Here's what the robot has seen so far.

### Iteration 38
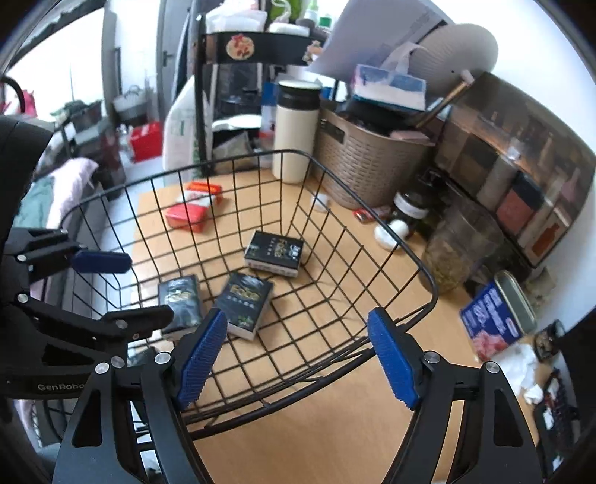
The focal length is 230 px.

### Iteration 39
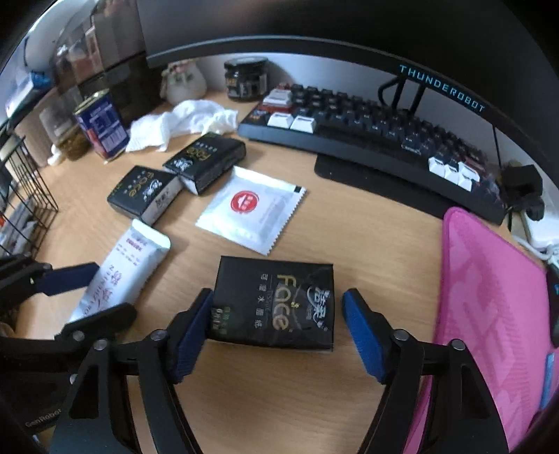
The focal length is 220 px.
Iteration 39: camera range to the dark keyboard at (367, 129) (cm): 17.6

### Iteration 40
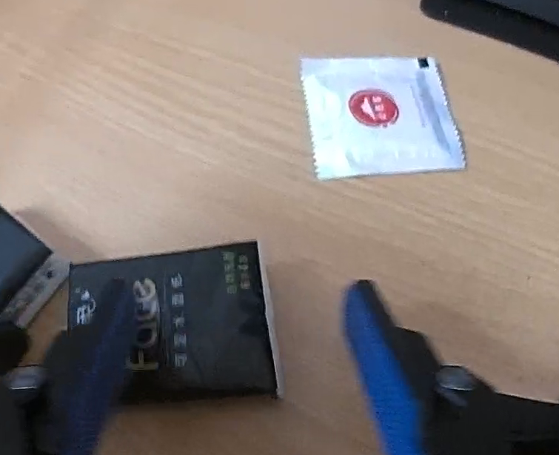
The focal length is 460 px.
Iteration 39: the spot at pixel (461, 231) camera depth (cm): 13.9
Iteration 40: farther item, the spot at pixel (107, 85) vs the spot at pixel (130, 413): spot at pixel (107, 85)
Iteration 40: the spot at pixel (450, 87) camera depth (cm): 19.3
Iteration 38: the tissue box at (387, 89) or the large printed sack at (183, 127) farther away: large printed sack
